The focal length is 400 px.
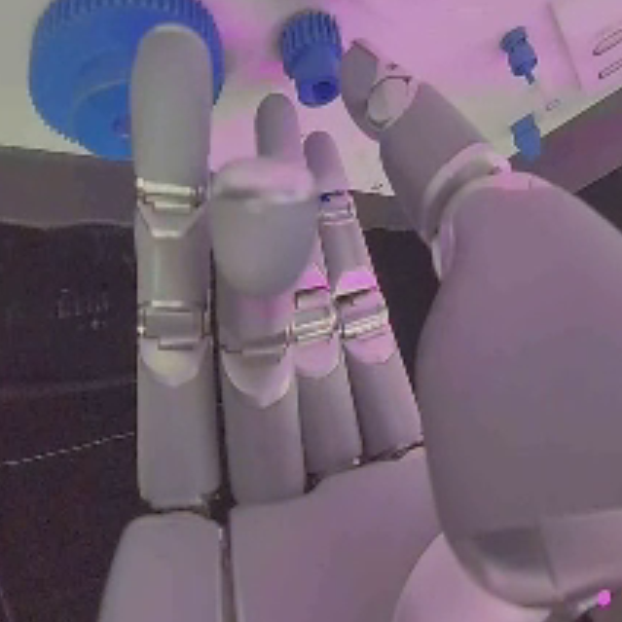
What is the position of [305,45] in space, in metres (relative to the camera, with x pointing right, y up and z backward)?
(-0.005, 0.066, -0.113)

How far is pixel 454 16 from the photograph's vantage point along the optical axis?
0.419 feet

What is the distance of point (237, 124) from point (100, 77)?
0.076m

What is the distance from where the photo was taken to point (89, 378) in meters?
0.641

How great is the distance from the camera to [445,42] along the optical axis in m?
0.143

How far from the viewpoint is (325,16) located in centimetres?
11.7

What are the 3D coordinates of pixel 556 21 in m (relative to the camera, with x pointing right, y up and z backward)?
(0.111, 0.109, -0.137)

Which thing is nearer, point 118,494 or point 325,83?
point 325,83

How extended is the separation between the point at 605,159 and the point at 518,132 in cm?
32.6

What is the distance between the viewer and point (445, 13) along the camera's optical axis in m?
0.126

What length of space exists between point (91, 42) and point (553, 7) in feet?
0.576

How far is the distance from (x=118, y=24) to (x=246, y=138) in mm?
91

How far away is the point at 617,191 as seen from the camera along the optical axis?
20.86 inches

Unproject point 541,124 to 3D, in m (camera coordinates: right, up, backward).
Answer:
(0.173, 0.114, -0.249)

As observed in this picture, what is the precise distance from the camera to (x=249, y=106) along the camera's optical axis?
0.156 metres

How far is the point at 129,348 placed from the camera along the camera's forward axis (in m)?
0.680

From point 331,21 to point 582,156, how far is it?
0.406 metres

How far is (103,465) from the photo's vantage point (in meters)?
0.627

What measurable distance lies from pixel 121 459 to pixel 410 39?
685 millimetres

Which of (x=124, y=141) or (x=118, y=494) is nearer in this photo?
(x=124, y=141)
